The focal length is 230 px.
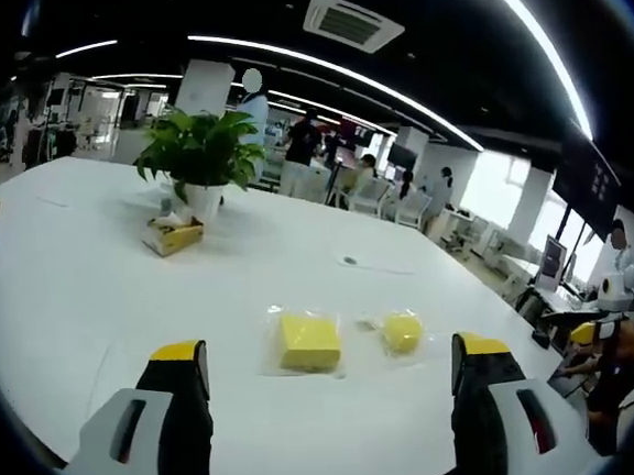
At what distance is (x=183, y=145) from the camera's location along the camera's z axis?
43.6cm

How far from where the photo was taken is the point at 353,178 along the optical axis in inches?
115.87

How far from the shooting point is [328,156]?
12.439 feet

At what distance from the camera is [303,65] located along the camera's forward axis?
13.383 ft

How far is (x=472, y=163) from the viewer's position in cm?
487.3

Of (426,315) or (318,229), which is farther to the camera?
(318,229)

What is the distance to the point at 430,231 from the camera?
4.01 meters

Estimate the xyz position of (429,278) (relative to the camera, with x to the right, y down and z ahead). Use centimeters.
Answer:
(39.7, 14.8, 74.9)

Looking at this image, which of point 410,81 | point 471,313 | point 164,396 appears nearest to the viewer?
point 164,396

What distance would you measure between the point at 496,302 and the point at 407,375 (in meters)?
0.67

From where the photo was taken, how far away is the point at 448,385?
0.31m

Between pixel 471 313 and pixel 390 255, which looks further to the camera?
pixel 390 255

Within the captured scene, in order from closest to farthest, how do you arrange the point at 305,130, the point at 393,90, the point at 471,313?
1. the point at 471,313
2. the point at 305,130
3. the point at 393,90

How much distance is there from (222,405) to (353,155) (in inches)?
151.93

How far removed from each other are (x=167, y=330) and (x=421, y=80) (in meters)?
4.41

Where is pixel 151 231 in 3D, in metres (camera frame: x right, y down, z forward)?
(-0.360, -0.011, 0.413)

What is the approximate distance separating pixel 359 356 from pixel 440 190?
3.78 m

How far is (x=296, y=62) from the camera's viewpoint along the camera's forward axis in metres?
3.96

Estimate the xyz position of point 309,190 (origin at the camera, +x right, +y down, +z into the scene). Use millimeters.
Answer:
(-104, -660, 3261)

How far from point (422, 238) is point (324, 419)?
47.74 inches

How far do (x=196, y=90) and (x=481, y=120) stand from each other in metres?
6.14

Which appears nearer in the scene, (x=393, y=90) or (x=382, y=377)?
(x=382, y=377)

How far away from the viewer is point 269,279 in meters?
0.49
